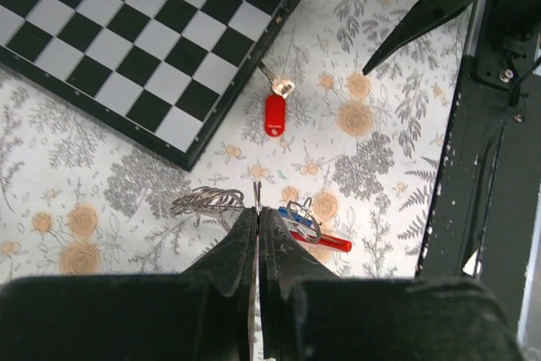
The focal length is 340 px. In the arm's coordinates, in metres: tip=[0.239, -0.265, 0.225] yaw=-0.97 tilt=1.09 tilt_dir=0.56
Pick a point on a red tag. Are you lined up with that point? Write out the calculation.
Red tag: at (274, 106)
Where the gripper would land if lowered vertically: (247, 235)
Gap right in the image ~ 0.026 m
Gap up in the image ~ 0.139 m
Image right, in the arm's axes = (cos(yaw), sin(yaw)) = (cos(-0.97), sin(-0.97)) = (0.565, -0.825)
Image up, in the arm's axes = (-sin(yaw), cos(yaw)) = (0.825, 0.565)
Move = gap right * image right + gap up * image up = 0.026 * (0.565, -0.825) + 0.139 * (0.825, 0.565) = (0.129, 0.057) m
New position = tip + move = (0.239, -0.265) + (0.129, 0.057) = (0.368, -0.208) m
Distance to move = sqrt(0.129**2 + 0.057**2) = 0.141 m
Lined up (within 0.02 m)? 0.141 >= 0.02, so no
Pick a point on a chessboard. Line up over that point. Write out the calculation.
Chessboard: at (143, 48)
Where the gripper would land if lowered vertically: (247, 235)
Gap right in the image ~ -0.113 m
Gap up in the image ~ 0.190 m
Image right, in the arm's axes = (cos(yaw), sin(yaw)) = (cos(-0.97), sin(-0.97)) = (0.565, -0.825)
Image up, in the arm's axes = (-sin(yaw), cos(yaw)) = (0.825, 0.565)
Move = gap right * image right + gap up * image up = -0.113 * (0.565, -0.825) + 0.190 * (0.825, 0.565) = (0.093, 0.201) m
New position = tip + move = (0.239, -0.265) + (0.093, 0.201) = (0.332, -0.064) m
Distance to move = sqrt(0.093**2 + 0.201**2) = 0.221 m
Lined up to begin with (within 0.02 m)? 0.221 >= 0.02, so no
